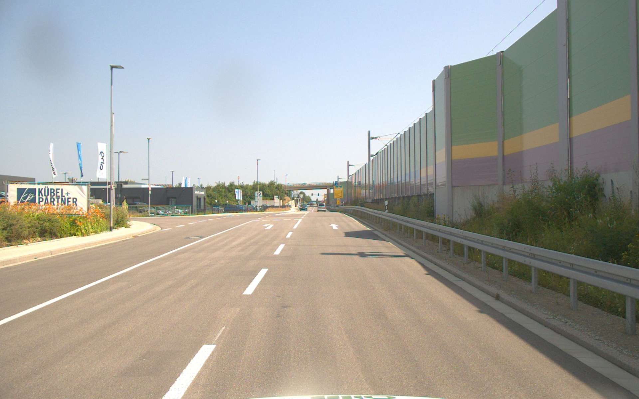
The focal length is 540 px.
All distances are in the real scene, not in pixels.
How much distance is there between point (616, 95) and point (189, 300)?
32.3ft

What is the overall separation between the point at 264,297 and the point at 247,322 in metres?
1.75

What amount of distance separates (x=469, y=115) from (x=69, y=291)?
51.0 ft

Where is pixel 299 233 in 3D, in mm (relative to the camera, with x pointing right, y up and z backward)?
(-1097, -1526, -23067)

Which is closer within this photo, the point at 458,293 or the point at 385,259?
the point at 458,293

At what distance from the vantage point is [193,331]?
633 cm

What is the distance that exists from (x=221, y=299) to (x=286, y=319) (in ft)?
5.79

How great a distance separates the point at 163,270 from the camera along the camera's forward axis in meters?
12.0

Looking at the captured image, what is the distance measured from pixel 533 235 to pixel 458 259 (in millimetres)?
1939

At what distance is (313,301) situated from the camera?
806 cm

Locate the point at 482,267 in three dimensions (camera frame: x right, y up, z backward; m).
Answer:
(3.52, -1.51, -11.98)

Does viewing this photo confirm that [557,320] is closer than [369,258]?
Yes

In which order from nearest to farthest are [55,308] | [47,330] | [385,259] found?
1. [47,330]
2. [55,308]
3. [385,259]

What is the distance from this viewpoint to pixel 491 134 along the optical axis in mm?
19767

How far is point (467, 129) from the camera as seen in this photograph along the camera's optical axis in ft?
67.5

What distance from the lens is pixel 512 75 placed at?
18.3 meters

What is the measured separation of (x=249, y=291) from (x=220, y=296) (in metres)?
0.59

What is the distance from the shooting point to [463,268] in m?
11.8

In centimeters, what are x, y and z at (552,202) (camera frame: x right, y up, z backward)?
(535, -15, -1260)

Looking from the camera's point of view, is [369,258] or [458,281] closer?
[458,281]

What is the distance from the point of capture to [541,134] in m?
16.0

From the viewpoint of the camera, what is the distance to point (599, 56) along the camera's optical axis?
12.5m

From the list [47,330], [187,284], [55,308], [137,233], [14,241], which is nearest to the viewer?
[47,330]
